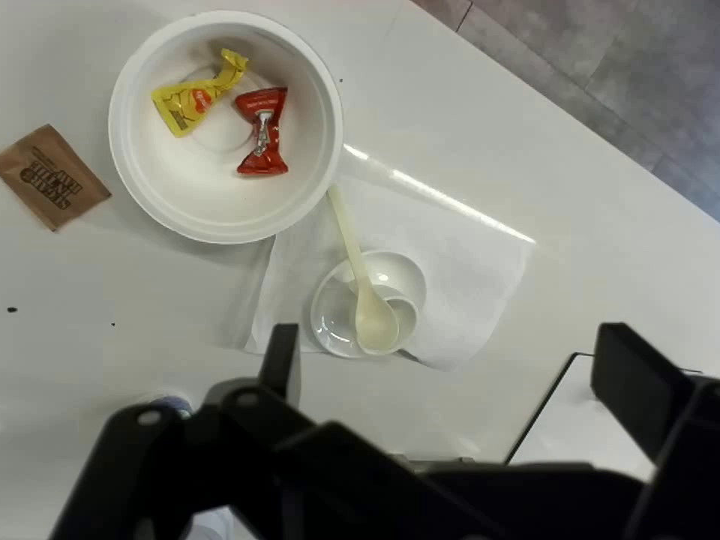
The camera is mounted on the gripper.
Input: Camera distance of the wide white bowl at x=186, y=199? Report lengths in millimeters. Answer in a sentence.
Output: The wide white bowl at x=186, y=199 appears at a camera distance of 391mm.
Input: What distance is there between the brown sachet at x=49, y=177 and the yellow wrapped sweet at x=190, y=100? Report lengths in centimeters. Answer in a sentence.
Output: Going straight from the brown sachet at x=49, y=177 to the yellow wrapped sweet at x=190, y=100 covers 11.3cm.
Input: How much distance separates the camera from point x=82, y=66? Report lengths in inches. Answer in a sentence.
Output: The distance between the lens and point x=82, y=66 is 14.1in.
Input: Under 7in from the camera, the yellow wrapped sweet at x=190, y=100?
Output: no
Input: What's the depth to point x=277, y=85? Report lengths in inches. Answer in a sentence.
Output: From the viewpoint of this photo, point x=277, y=85 is 15.7in away.
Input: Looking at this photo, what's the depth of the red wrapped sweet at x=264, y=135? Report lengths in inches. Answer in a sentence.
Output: The distance between the lens and the red wrapped sweet at x=264, y=135 is 16.2in.
